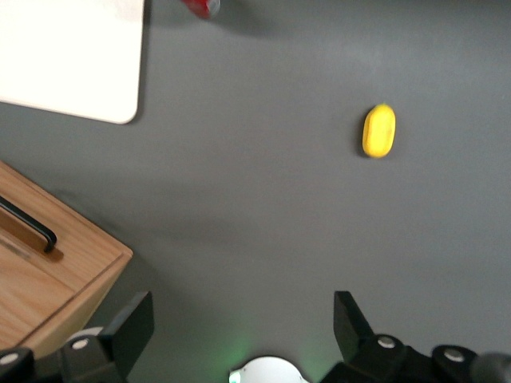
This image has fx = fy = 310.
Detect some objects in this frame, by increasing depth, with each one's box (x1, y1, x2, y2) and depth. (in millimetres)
- wooden box: [0, 162, 133, 357], 430 mm
- yellow oval object: [362, 104, 395, 158], 486 mm
- white board: [0, 0, 144, 124], 525 mm

